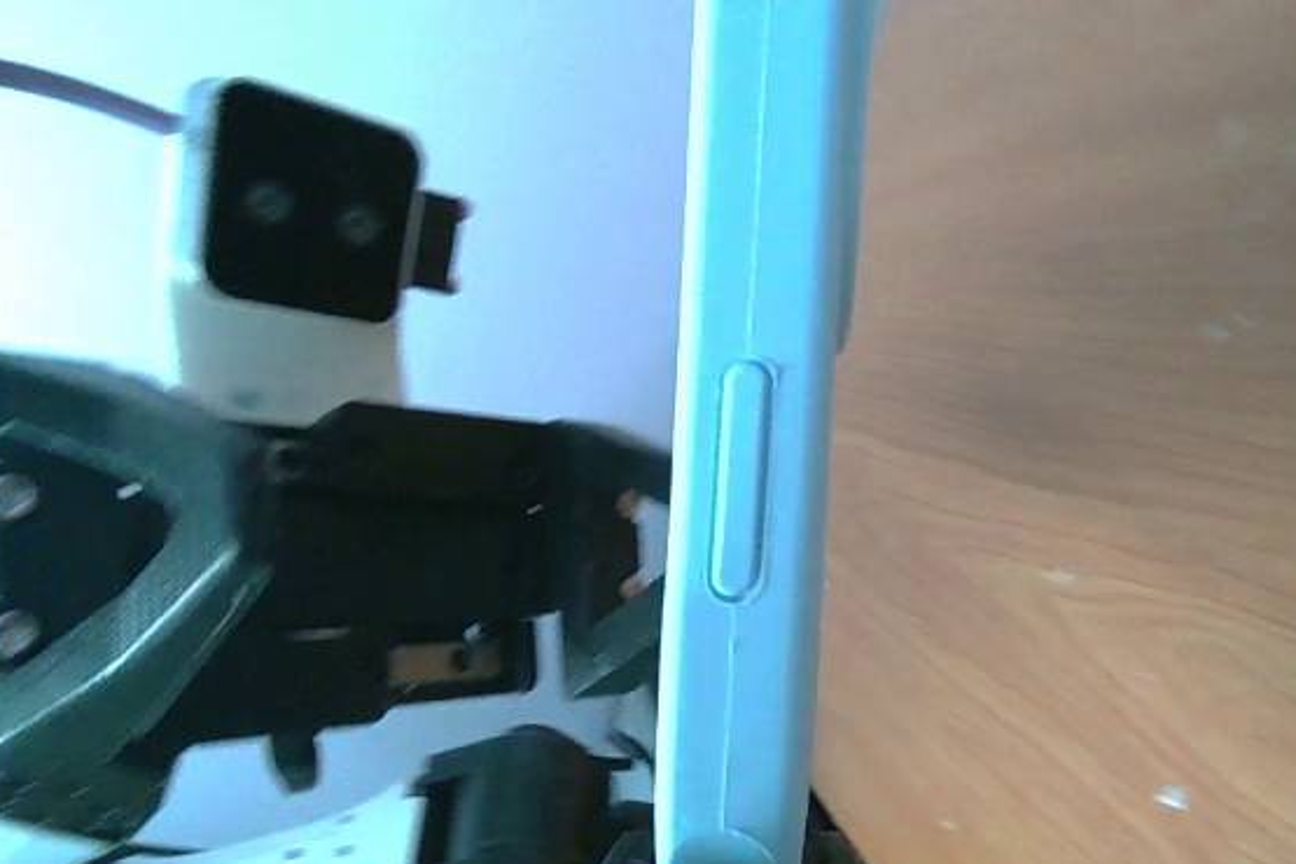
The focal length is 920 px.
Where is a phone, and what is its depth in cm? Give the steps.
Position in the image: (778, 68)
Opposite edges: (668, 555), (822, 563)
Apparent size = sqrt((822 - 668)**2 + (563 - 555)**2) = 154 px
Physical size ~ 1.1 cm
Distance = focal length * physical size / apparent size = 920 * 1.1 / 154 = 6.6 cm
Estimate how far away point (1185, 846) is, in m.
0.223
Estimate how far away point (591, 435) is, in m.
0.204
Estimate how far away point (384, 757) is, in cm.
68.9
